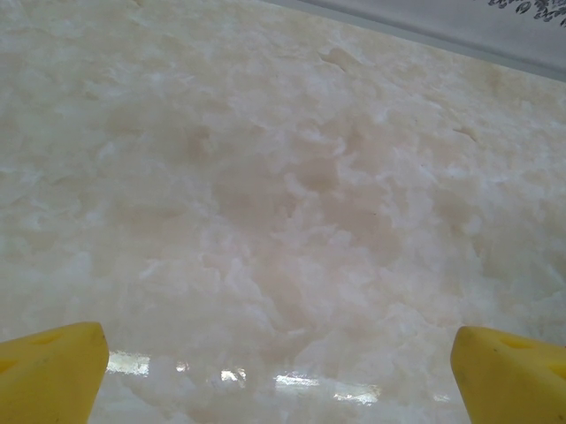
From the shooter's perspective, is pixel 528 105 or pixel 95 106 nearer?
pixel 95 106

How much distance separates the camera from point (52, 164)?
267mm

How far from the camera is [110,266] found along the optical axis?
25.1cm

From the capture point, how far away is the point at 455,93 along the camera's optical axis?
37.5 centimetres

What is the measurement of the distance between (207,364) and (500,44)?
0.492 m

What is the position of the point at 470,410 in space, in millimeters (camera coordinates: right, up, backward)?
(49, -49, -87)

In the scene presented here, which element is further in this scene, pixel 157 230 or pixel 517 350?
pixel 157 230

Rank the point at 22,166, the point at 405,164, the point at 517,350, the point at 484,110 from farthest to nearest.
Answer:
1. the point at 484,110
2. the point at 405,164
3. the point at 22,166
4. the point at 517,350

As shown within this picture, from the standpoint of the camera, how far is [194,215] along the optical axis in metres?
0.275

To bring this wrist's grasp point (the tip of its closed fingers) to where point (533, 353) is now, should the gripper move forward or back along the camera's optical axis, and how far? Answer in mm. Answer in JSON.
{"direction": "back", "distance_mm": 20}

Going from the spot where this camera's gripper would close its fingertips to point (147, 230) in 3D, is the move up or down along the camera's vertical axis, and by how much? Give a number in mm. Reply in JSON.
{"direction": "up", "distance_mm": 22}

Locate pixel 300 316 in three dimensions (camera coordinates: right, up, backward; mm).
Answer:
(17, -77, -265)

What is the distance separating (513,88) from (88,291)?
1.565 ft

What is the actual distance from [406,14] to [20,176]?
1.395ft

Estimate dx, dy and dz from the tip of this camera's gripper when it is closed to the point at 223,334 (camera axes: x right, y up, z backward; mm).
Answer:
(-40, -52, -156)

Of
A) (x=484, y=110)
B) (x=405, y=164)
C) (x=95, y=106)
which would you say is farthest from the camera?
(x=484, y=110)

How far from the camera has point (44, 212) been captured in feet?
0.833

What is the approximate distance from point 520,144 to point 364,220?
21.4 centimetres

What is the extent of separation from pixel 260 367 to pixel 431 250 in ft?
0.582

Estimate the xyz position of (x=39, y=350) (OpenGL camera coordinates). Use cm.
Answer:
(-5.1, -2.9, -7.4)

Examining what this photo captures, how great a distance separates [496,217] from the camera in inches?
13.13

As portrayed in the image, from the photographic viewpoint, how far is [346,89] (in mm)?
347

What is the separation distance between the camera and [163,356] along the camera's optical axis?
0.237 m

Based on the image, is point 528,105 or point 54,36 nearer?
point 54,36

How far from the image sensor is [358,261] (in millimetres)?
289

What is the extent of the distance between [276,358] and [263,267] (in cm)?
6.7

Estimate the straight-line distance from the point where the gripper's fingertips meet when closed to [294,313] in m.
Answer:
0.176
